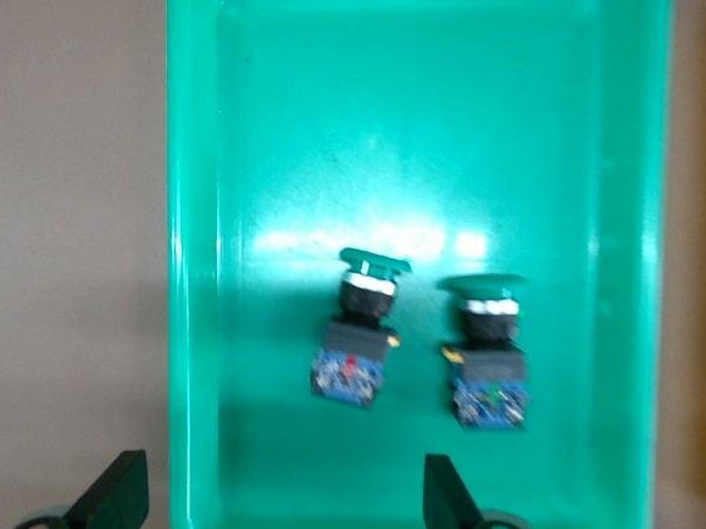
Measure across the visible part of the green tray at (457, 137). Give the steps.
Real size ≈ 25.3 cm
Edges: (170, 287), (659, 287)
Apparent size = 659 − 170 = 489 px
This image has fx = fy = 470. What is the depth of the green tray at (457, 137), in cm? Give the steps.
Depth = focal length × real size / apparent size = 470 × 25.3 / 489 = 24.3 cm
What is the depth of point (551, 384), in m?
0.267
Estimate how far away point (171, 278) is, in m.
0.248
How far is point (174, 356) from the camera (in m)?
0.250
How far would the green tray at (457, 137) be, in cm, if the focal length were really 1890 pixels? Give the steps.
Depth = focal length × real size / apparent size = 1890 × 25.3 / 489 = 97.8 cm
